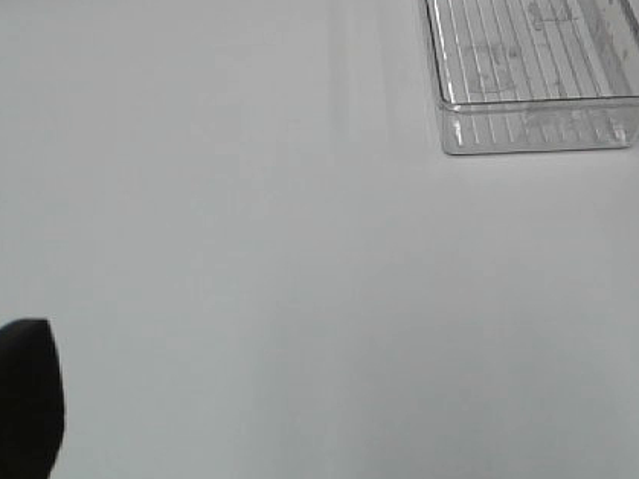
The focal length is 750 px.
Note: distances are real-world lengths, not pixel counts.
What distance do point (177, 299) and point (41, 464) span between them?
0.976 ft

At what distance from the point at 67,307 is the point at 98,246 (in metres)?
0.040

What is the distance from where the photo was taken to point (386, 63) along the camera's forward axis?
51.7 centimetres

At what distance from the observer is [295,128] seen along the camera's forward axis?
48.4cm

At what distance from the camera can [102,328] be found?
1.333 ft

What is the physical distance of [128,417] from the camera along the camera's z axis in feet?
1.242

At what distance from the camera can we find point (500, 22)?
0.538m

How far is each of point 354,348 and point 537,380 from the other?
9.2cm

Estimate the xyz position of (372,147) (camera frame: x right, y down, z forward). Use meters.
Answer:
(0.034, -0.058, 0.472)

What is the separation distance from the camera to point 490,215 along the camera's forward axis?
43.8 cm

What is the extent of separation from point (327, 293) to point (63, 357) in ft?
0.451

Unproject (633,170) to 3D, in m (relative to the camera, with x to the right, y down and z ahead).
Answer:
(0.193, -0.042, 0.453)

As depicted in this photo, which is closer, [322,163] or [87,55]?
[322,163]

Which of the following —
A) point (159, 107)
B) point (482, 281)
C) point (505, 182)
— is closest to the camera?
point (482, 281)

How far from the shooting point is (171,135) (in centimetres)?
48.4

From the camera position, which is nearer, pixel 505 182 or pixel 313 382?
pixel 313 382

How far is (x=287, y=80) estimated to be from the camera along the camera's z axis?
1.674 feet

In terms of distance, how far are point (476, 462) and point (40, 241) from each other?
0.871 ft

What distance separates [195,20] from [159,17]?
0.028 meters

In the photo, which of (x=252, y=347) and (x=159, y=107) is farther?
(x=159, y=107)

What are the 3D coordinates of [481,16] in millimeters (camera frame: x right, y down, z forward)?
(120, -166, 544)

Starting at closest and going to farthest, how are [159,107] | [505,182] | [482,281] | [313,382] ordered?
[313,382]
[482,281]
[505,182]
[159,107]

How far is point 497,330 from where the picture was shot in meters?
0.395
